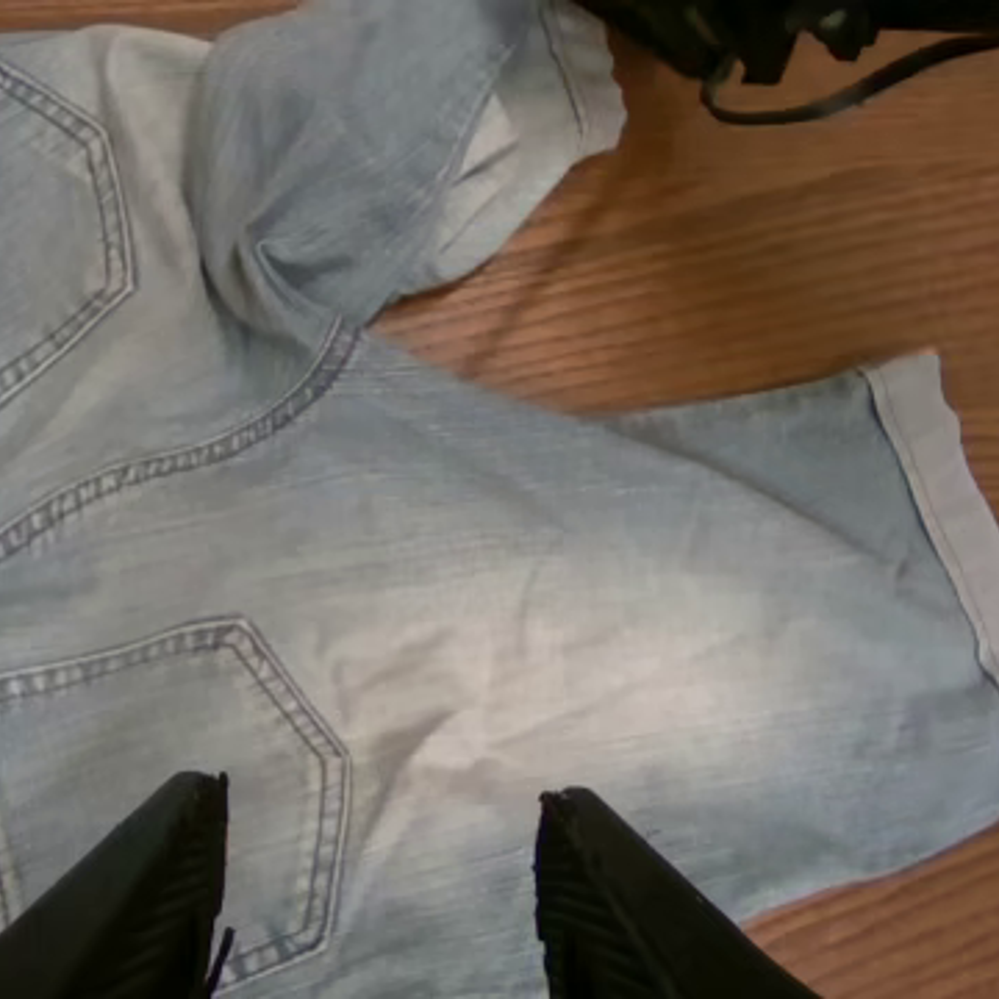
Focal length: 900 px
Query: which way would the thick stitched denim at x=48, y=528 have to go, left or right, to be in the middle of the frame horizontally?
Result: right
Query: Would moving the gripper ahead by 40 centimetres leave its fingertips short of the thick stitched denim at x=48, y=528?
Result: No
